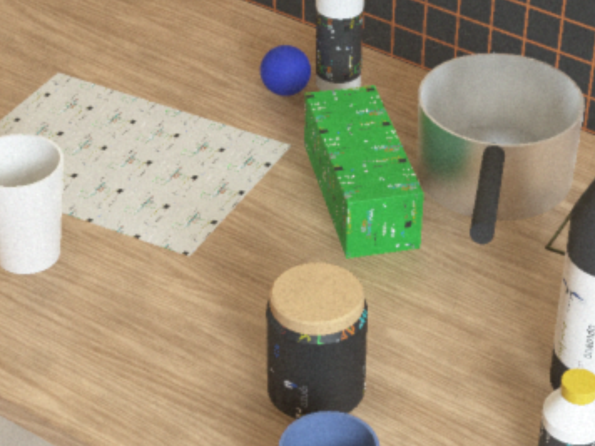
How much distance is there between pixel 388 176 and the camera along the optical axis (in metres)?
1.54

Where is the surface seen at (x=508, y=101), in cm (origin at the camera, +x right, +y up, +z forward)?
(22.8, 13.2, 170.2)

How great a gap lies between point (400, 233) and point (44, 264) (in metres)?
0.34

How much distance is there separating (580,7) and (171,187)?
0.58 metres

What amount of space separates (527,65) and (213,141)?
345 mm

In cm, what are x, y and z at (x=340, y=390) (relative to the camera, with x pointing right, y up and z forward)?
(3.6, -14.2, 135.6)

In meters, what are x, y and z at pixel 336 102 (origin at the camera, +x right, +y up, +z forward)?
(0.041, 0.125, 1.643)

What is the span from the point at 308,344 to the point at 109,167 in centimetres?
43.7

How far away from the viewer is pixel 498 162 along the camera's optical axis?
151.1 centimetres

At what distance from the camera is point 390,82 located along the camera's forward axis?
5.902 feet

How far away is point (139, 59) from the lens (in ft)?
6.02

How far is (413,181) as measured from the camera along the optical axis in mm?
1537

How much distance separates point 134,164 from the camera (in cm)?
167.5

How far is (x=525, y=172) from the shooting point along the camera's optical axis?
156.4cm

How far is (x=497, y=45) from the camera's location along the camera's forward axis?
200.7cm

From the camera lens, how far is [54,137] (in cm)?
171.2
